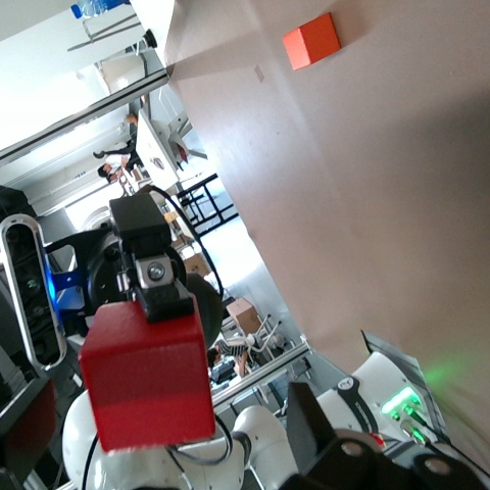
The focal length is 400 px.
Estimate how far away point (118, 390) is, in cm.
22.0
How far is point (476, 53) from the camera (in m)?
0.37
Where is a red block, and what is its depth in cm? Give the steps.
Location: (312, 41)
Edge pixels: (303, 24), (320, 58)
Apparent span = √((320 − 303)² + (58 − 24)²) = 38 px
True span ≈ 4.9 cm
Depth = focal length × true span / apparent span = 400 × 4.9 / 38 = 51.6 cm
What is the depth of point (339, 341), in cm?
121.5
